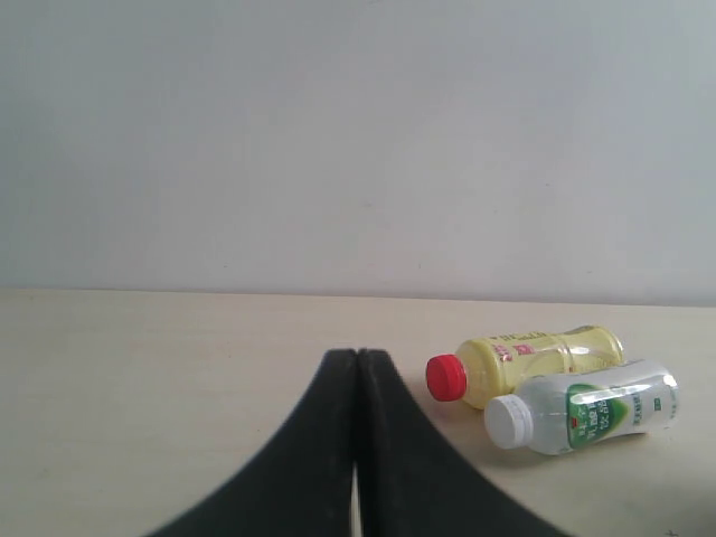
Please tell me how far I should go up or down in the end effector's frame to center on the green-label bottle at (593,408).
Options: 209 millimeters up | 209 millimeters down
209 millimeters down
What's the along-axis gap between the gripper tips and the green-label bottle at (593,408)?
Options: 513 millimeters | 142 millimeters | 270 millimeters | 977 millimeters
270 millimeters
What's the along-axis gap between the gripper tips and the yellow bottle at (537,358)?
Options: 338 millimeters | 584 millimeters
338 millimeters
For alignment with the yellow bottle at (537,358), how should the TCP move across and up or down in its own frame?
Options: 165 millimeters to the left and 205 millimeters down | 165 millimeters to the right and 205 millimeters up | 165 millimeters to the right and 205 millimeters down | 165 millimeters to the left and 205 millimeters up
165 millimeters to the right and 205 millimeters down
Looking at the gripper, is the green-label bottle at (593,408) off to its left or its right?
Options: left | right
right
